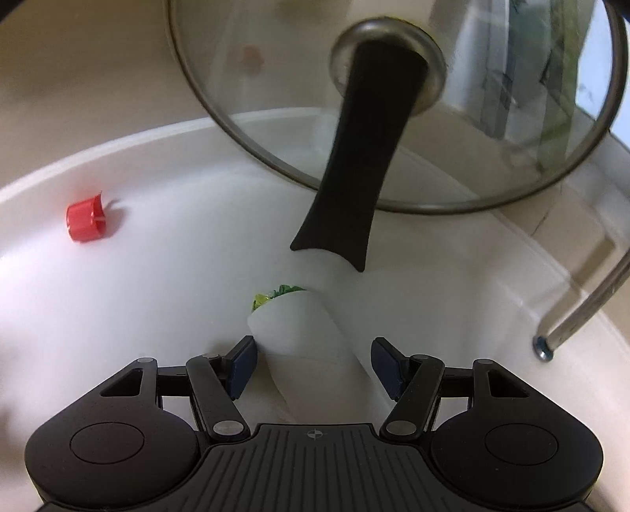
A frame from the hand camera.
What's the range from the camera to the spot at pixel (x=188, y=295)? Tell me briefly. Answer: The spot at pixel (x=188, y=295) sits about 0.18 meters away.
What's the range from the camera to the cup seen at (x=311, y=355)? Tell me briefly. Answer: The cup seen at (x=311, y=355) sits about 0.13 meters away.
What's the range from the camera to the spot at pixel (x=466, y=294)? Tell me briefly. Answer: The spot at pixel (x=466, y=294) sits about 0.23 meters away.
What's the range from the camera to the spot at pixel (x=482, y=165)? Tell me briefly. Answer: The spot at pixel (x=482, y=165) sits about 0.23 meters away.
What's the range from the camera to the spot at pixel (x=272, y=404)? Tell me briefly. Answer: The spot at pixel (x=272, y=404) sits about 0.13 meters away.
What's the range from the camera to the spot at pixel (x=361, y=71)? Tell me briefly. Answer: The spot at pixel (x=361, y=71) sits about 0.12 meters away.
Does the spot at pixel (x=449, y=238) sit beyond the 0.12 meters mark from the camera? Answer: yep
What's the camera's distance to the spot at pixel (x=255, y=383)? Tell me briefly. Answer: About 0.13 meters from the camera.
